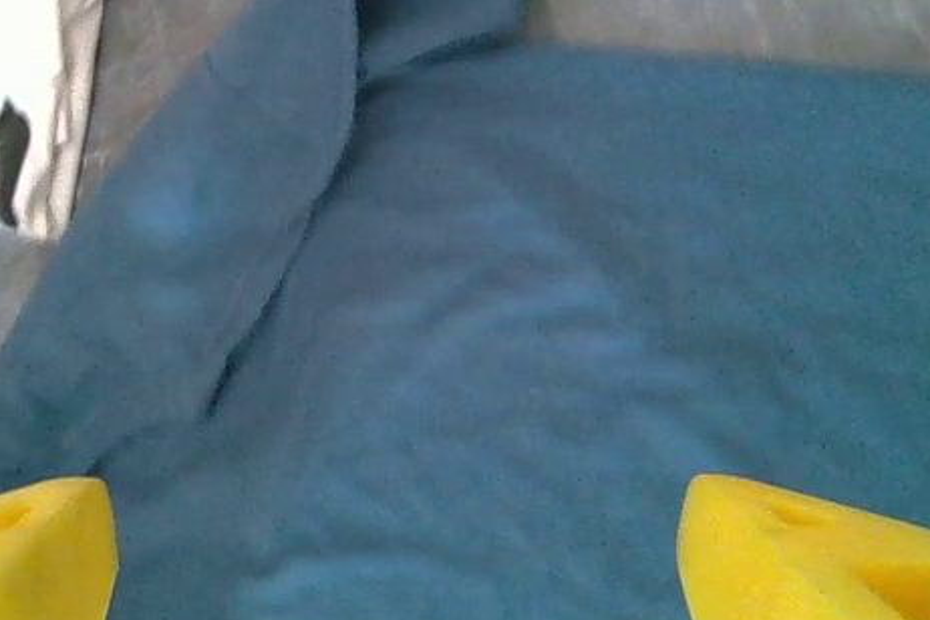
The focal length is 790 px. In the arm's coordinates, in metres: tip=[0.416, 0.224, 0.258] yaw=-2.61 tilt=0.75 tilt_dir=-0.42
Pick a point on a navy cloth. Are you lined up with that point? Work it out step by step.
Navy cloth: at (409, 319)
Going straight down, the gripper lands at: (689, 381)
Offset right in the picture ~ -0.118 m
Offset up in the picture ~ 0.024 m
Picture right, in the arm's axes = (cos(yaw), sin(yaw)) = (cos(-2.61), sin(-2.61)) = (-0.862, -0.507)
Picture up, in the arm's axes = (-sin(yaw), cos(yaw)) = (0.507, -0.862)
Move = offset right * picture right + offset up * picture up = -0.118 * (-0.862, -0.507) + 0.024 * (0.507, -0.862) = (0.114, 0.039) m
New position = tip + move = (0.416, 0.224) + (0.114, 0.039) = (0.530, 0.263) m
Length of the move = sqrt(0.114**2 + 0.039**2) = 0.120 m
Lined up (within 0.02 m)? 0.120 >= 0.02, so no
